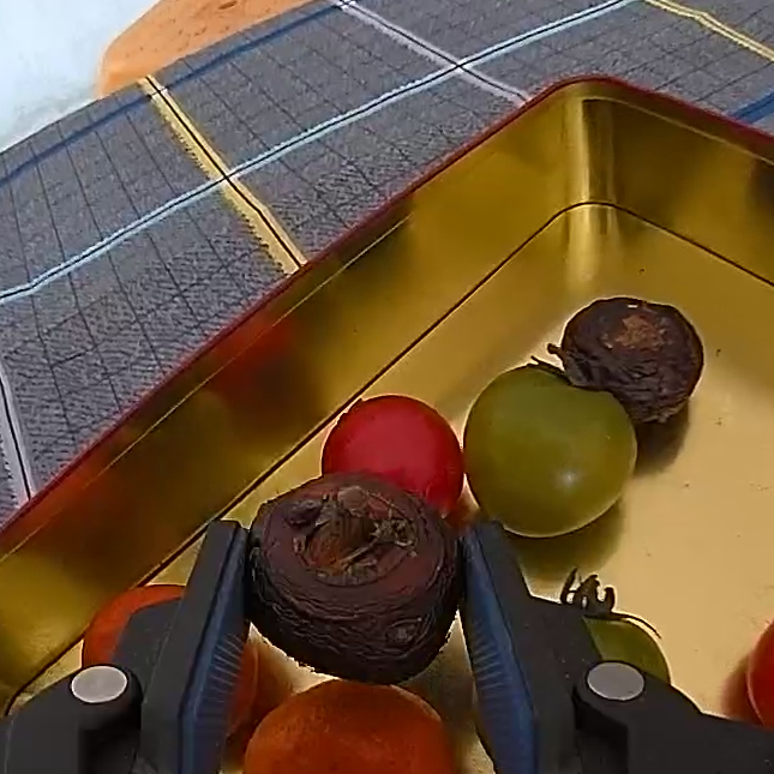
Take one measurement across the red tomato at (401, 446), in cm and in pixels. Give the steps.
True size ≈ 3.0 cm
Edges: (334, 425), (464, 467)
Size in pixels = √((464 - 334)² + (467 - 425)²) = 137 px
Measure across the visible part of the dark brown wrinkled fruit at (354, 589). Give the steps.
True size ≈ 3.3 cm
Edges: (354, 473), (354, 681)
Size in pixels = 681 - 473 = 208 px
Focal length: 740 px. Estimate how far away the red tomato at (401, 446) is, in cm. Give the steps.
Distance = focal length × true size / size in pixels = 740 × 3.0 / 137 = 16.2 cm
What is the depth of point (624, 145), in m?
0.191
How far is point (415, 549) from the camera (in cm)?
10.9
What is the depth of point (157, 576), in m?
0.173
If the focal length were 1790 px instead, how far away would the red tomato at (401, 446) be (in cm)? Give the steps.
Distance = focal length × true size / size in pixels = 1790 × 3.0 / 137 = 39.2 cm
